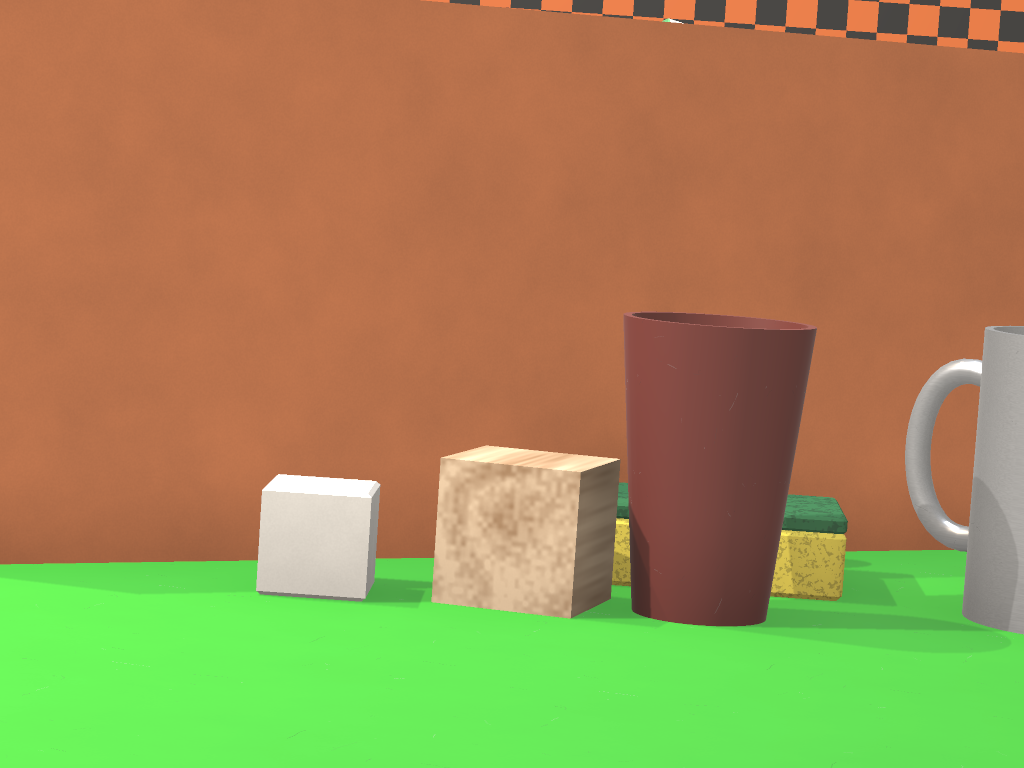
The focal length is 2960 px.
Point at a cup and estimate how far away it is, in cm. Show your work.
Location: (710, 459)
Edge pixels: (627, 463), (790, 476)
Apparent size = √((790 - 627)² + (476 - 463)²) = 164 px
True size ≈ 5.9 cm
Depth = focal length · true size / apparent size = 2960 · 5.9 / 164 = 106.5 cm
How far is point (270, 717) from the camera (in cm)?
85.3
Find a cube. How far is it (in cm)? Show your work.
Location: (318, 537)
Edge pixels: (314, 597), (322, 477)
Apparent size = √((322 - 314)² + (597 - 477)²) = 120 px
True size ≈ 4.5 cm
Depth = focal length · true size / apparent size = 2960 · 4.5 / 120 = 111.0 cm
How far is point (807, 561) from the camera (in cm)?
113.6
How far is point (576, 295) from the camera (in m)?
1.20
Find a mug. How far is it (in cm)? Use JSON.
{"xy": [992, 478], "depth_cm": 110.2}
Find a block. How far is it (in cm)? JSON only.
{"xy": [525, 531], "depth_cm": 106.1}
